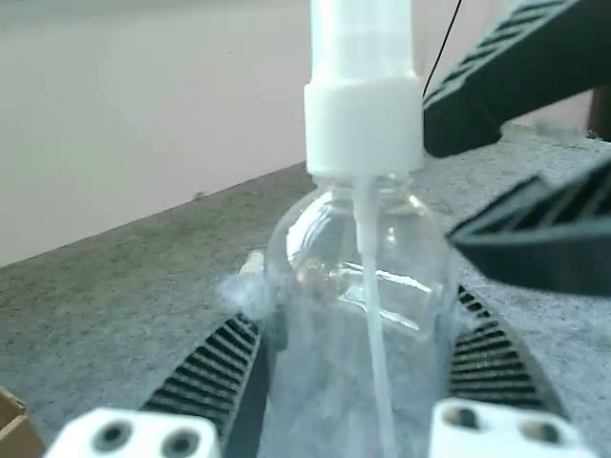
Q: Tell me the distance between the spot at (199, 184) and the spot at (442, 193). Give it in m. Digits only.
A: 0.28
Q: Give me the direct distance from the spot at (191, 131) to the spot at (14, 411). Give it in m. Digits only.
A: 0.32
Q: Determine whether the spot at (461, 14) is positioned farther from the camera than the spot at (14, 411). Yes or no?
A: Yes
Q: How far off is the spot at (331, 146) from whoever took this picture? Give it in m. Digits only.
A: 0.07
Q: Tell me how far into the scene the spot at (199, 184) sits, measured from the camera. Give it in m. Digits only.
A: 0.50
Q: Which has the larger depth value, the spot at (500, 59) or the spot at (442, 193)?
A: spot at (442, 193)
Q: how far apart the spot at (331, 146) and the spot at (461, 14)
Give it in m. Digits only.
A: 0.72
